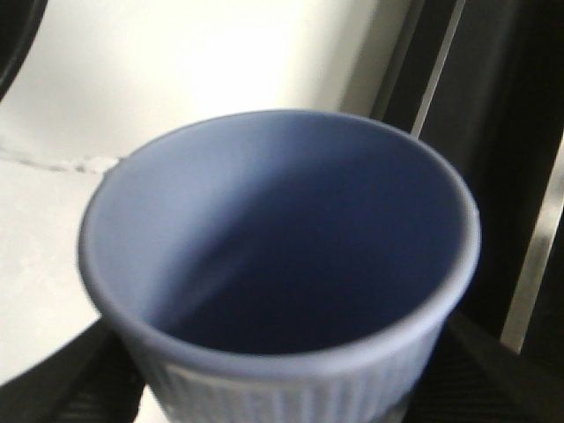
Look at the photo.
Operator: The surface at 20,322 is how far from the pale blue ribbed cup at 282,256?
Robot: 0.29 m.
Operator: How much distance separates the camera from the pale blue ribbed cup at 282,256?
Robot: 0.14 m.
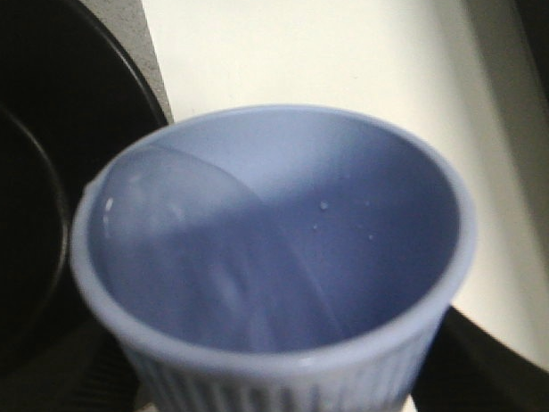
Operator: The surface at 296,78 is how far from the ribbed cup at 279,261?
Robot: 0.28 m.
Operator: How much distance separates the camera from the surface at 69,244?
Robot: 0.18 m.
